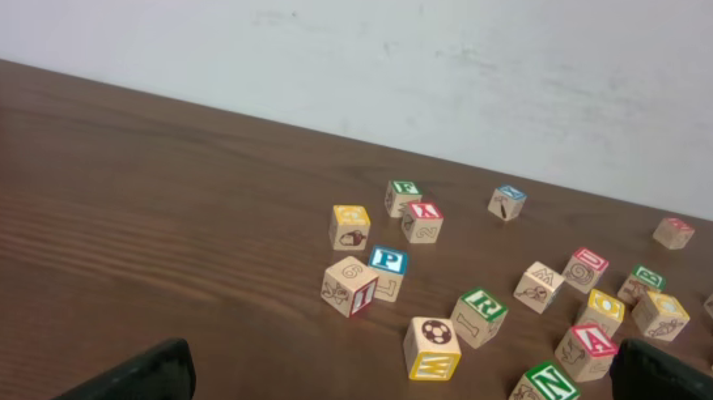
Robot, is the plain-topped block seen at [540, 283] under 50cm from your finger tips? (Y/N)
Y
Robot, is the green-faced cube seen at [645, 280] under 93cm from your finger tips? (Y/N)
Y
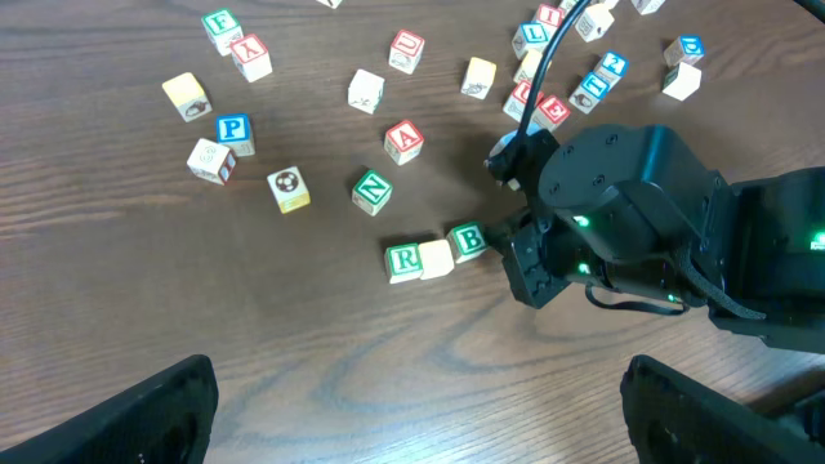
Robot, is the pale yellow-faced cube seen at [480, 76] under 32cm from your finger tips? (Y/N)
N
